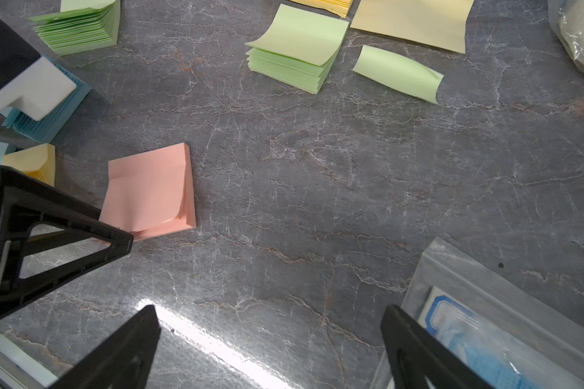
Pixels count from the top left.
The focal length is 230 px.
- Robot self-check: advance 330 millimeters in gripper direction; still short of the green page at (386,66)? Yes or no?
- No.
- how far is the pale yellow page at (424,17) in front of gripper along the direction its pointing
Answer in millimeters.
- 216 millimeters.
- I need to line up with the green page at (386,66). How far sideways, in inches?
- 4.3 inches to the right.
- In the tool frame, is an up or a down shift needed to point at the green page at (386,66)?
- Up.
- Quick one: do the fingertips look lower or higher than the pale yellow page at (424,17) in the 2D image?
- Lower.
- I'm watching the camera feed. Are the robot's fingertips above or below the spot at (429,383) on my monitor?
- Above.
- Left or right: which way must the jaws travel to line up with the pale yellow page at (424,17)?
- Right.
